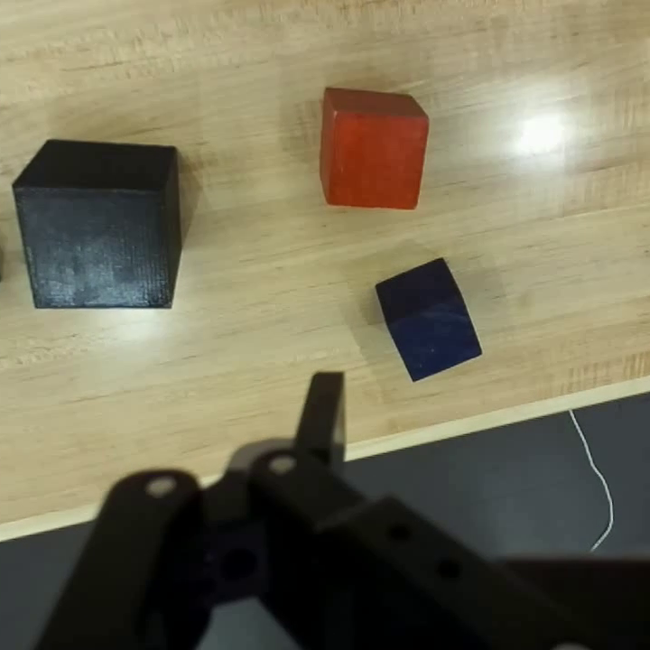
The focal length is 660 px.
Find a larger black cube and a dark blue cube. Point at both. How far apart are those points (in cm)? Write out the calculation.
Larger black cube: pixel (99, 236), depth ≈ 31.6 cm
Dark blue cube: pixel (429, 320), depth ≈ 40.9 cm
Offset in the image plane ≈ 16.5 cm
Depth offset = 40.9 − 31.6 = 9.3 cm
Total distance = √(offset in the image plane² + depth offset²) = √(16.5² + 9.3²) = 18.9 cm
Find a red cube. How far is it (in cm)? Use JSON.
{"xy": [376, 149], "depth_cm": 33.8}
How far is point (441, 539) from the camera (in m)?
0.089
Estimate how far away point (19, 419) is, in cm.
44.8
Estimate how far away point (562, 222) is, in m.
0.446
